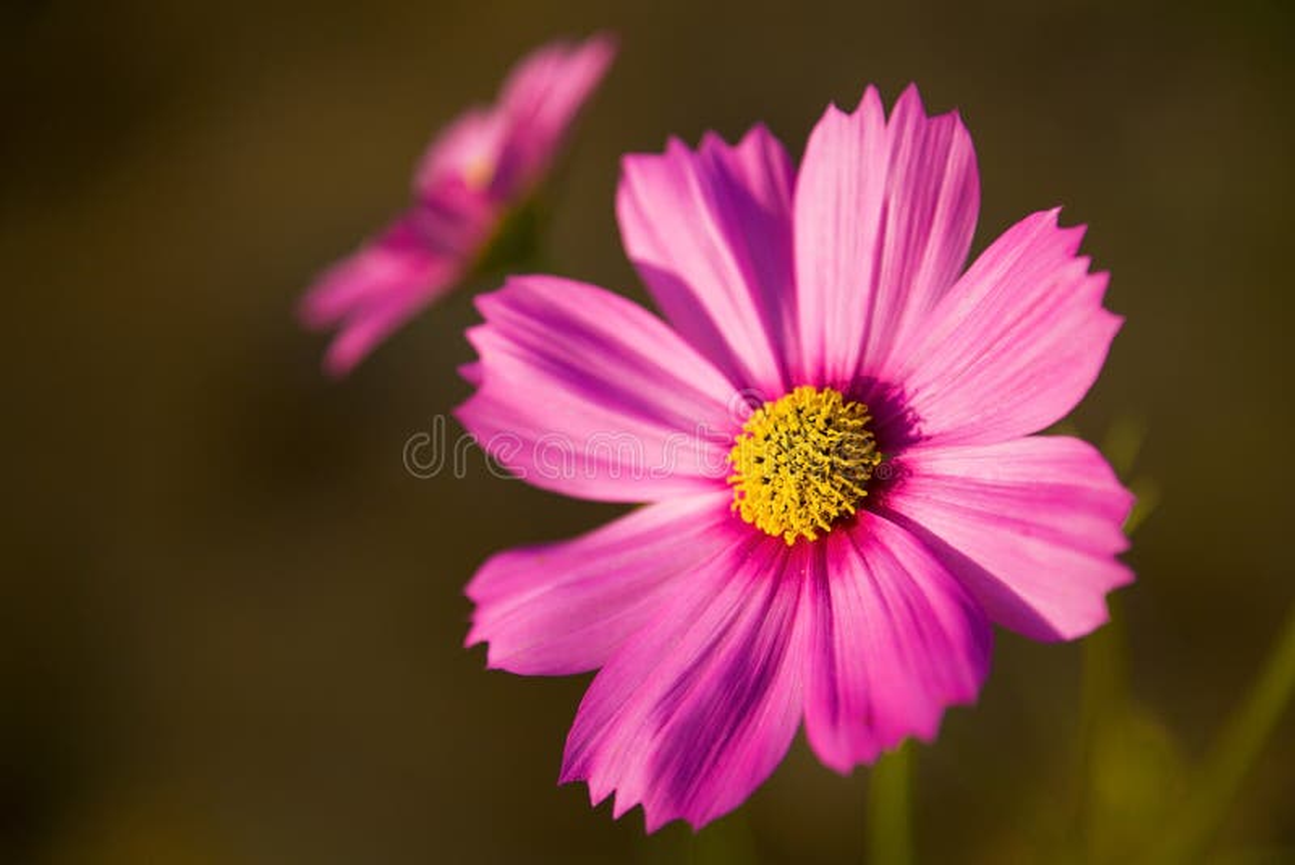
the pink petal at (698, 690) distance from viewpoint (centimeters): 13.1
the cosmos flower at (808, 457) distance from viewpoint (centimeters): 14.0
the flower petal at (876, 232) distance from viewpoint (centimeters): 13.7
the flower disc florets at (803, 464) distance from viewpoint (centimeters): 14.0
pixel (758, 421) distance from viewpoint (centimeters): 14.8
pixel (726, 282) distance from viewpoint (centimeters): 14.7
